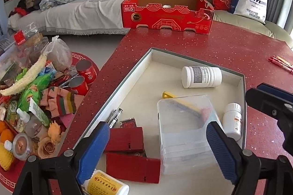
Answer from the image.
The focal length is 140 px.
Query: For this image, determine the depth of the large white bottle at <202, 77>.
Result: Its depth is about 23.9 centimetres.
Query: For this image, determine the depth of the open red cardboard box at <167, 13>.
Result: Its depth is about 39.8 centimetres.
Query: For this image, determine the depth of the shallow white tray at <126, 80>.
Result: Its depth is about 24.1 centimetres.
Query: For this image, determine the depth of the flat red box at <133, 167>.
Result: Its depth is about 15.1 centimetres.
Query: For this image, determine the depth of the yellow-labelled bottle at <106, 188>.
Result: Its depth is about 11.7 centimetres.
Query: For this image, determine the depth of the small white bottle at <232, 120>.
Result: Its depth is about 18.6 centimetres.
